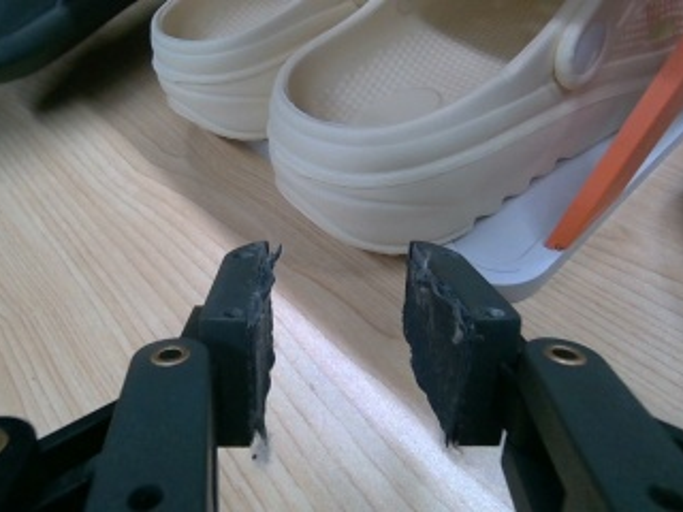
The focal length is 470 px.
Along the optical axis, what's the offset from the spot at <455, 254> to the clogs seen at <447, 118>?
About 4.2 centimetres.

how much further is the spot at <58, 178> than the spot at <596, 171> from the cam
About 8.8 centimetres.

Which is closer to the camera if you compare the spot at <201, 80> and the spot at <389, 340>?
The spot at <389, 340>.

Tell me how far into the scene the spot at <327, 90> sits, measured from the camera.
About 18.2 centimetres.

